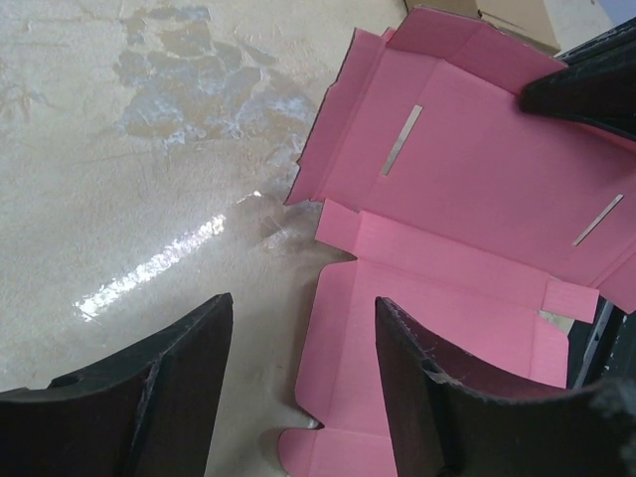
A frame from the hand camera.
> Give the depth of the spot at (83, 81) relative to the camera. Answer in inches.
About 6.7 inches
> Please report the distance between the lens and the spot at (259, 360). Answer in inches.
About 6.8 inches
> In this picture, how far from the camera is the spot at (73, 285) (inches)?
About 5.8 inches
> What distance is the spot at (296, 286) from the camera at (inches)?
About 7.5 inches
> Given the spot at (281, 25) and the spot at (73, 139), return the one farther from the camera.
The spot at (281, 25)
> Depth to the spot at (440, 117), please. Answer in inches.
About 6.6 inches
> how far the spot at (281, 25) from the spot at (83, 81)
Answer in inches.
About 4.7 inches
